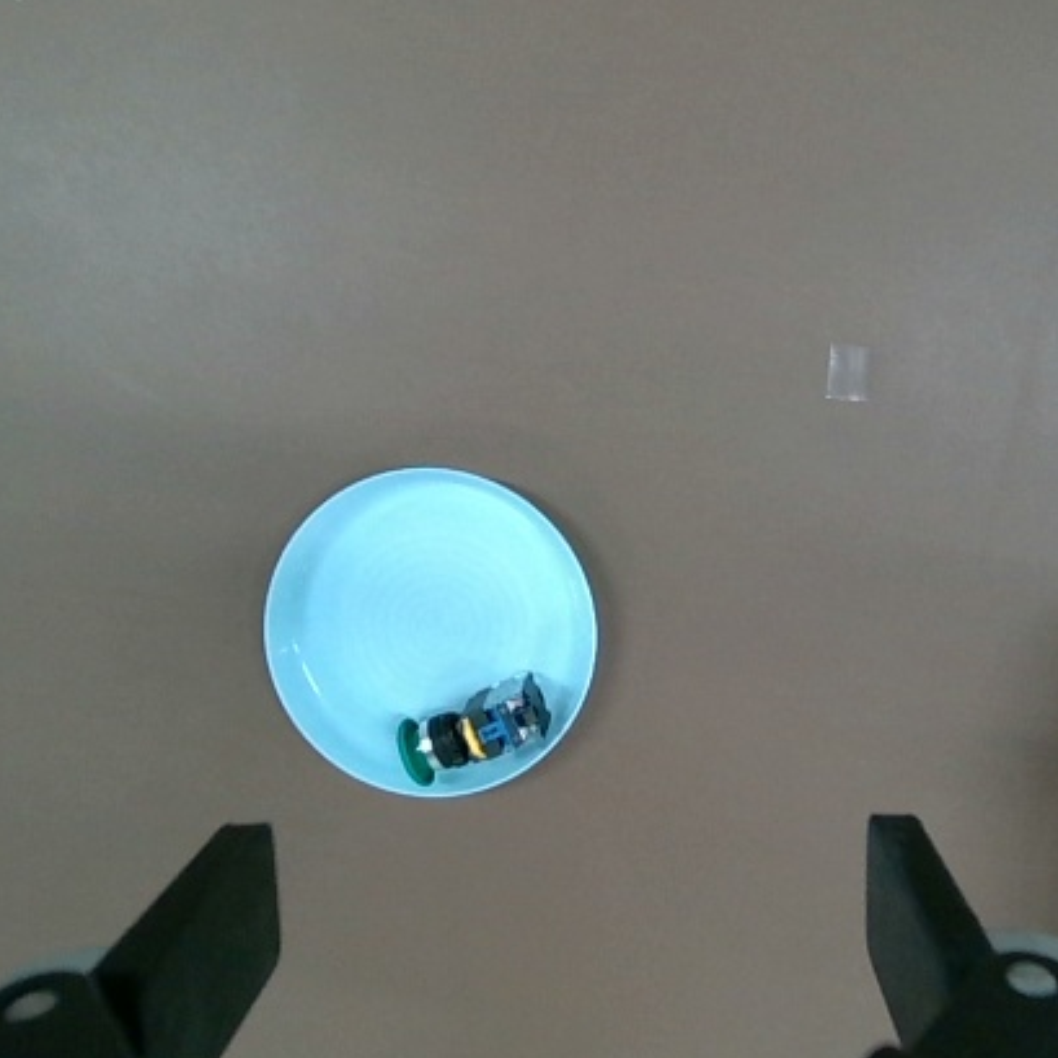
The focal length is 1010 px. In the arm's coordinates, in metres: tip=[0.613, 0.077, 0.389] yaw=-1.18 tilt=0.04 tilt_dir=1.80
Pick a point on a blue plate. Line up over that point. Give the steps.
Blue plate: pixel (360, 578)
Spot straight below the gripper: (653, 514)
Error right in the picture ≈ -0.164 m
Error up in the picture ≈ -0.034 m
Picture right, in the arm's axes = (cos(yaw), sin(yaw)) = (cos(-1.18), sin(-1.18)) = (0.381, -0.925)
Picture up, in the arm's axes = (-sin(yaw), cos(yaw)) = (0.925, 0.381)
Move = error right × picture right + error up × picture up = -0.164 × (0.381, -0.925) + (-0.034) × (0.925, 0.381) = (-0.094, 0.139) m
Goal = tip + move = (0.613, 0.077) + (-0.094, 0.139) = (0.519, 0.216) m
Length of the move = √((-0.094)² + 0.139²) = 0.168 m
Lined up to begin with (within 0.02 m)? 0.168 ≥ 0.02, so no
